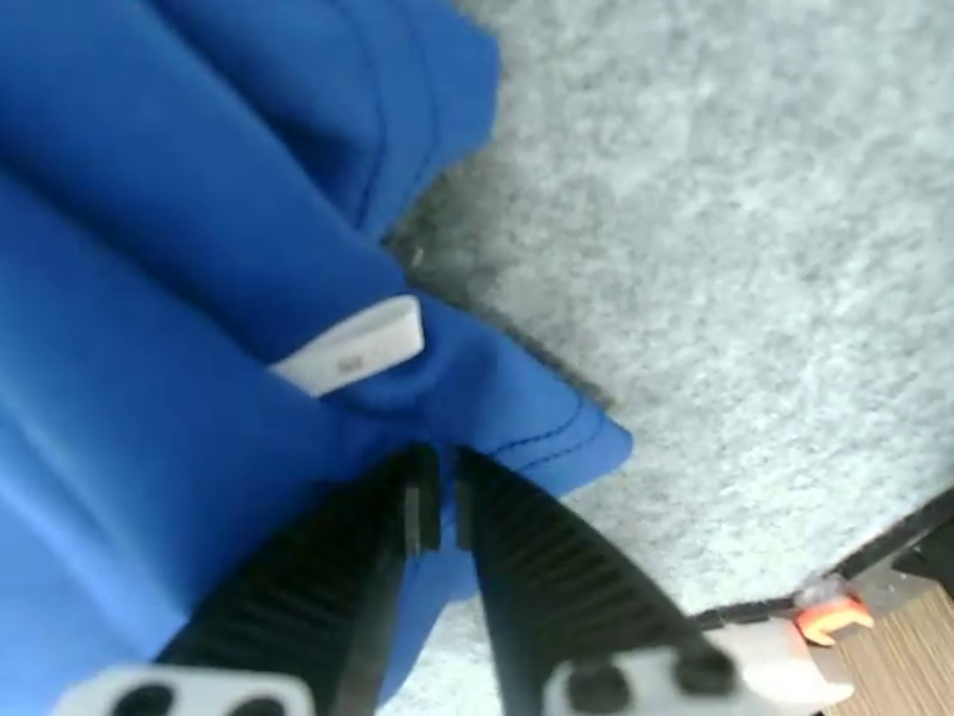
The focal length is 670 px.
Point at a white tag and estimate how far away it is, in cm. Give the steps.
Pixel: (382, 336)
Opposite edges: (293, 381), (421, 317)
Size in the image = sqrt((421 - 293)^2 + (381 - 317)^2) = 143 px
Physical size ≈ 2.2 cm
Distance = focal length * physical size / size in the image = 670 * 2.2 / 143 = 10.3 cm
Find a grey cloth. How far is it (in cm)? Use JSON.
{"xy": [704, 212], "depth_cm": 10.2}
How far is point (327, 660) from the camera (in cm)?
8.2
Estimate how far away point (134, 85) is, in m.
0.07
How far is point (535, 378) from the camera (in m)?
0.12
